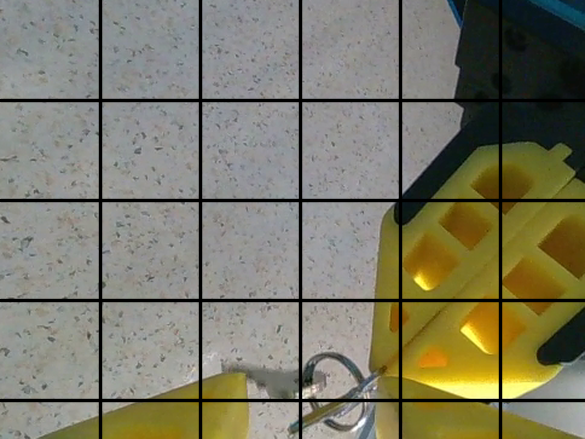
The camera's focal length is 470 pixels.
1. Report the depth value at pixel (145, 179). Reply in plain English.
The camera is 24.3 centimeters from pixel (145, 179).
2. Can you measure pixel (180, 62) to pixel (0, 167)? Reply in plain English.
The distance is about 11.7 centimeters.
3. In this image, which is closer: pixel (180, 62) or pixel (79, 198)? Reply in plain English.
It's pixel (79, 198).
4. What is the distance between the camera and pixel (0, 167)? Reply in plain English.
19.8 centimeters or so.
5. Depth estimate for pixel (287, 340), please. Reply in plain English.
It's roughly 28.8 centimeters from the lens.
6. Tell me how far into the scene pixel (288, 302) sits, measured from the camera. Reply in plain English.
Somewhere near 29.5 centimeters.
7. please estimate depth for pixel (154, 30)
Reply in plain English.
Close to 26.5 centimeters.
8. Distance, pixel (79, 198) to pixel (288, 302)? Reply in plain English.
The distance is about 13.7 centimeters.
